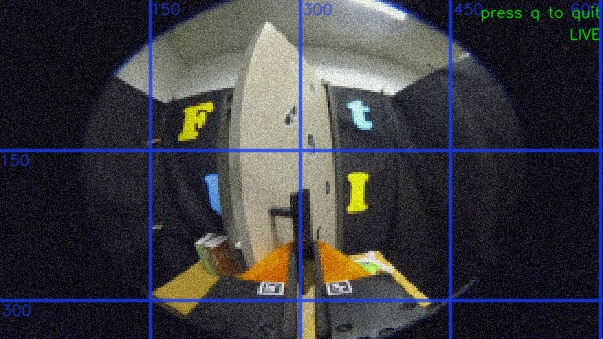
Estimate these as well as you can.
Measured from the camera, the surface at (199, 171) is 83.5 cm away.
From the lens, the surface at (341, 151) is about 101.0 cm away.
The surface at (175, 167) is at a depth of 79.4 cm.
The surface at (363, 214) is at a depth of 104.5 cm.
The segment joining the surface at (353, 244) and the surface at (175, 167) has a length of 146.0 cm.
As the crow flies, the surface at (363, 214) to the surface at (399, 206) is 30.2 cm.
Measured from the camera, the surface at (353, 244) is 104.6 cm away.
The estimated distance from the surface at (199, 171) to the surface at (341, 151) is 95.6 cm.
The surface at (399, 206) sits 100.0 cm from the camera.
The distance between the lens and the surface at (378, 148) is 104.9 cm.
